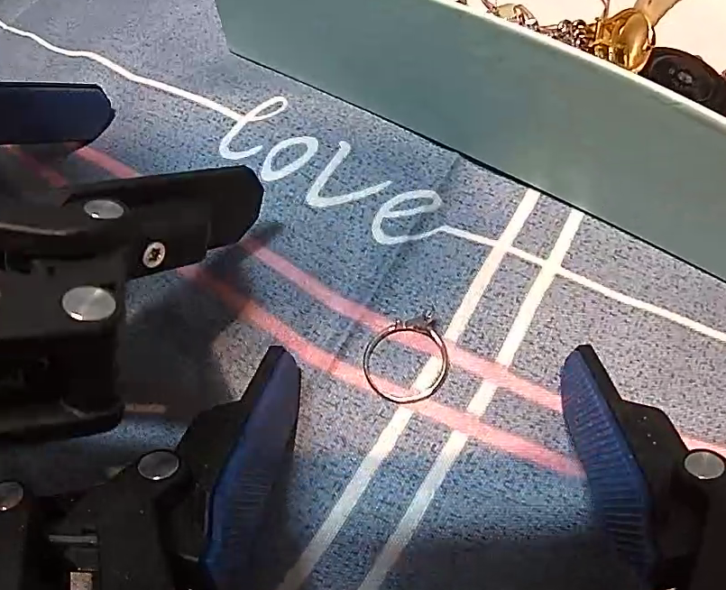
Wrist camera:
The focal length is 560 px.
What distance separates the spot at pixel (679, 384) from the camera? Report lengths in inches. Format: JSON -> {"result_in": 4.5}
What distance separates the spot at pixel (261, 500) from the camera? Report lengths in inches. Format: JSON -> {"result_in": 3.7}
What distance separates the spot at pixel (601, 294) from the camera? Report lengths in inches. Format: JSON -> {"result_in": 5.1}
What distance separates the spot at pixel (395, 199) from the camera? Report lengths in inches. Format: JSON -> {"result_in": 5.7}
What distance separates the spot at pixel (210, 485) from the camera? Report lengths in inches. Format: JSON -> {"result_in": 3.1}
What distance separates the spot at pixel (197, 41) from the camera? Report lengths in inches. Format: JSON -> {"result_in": 7.0}
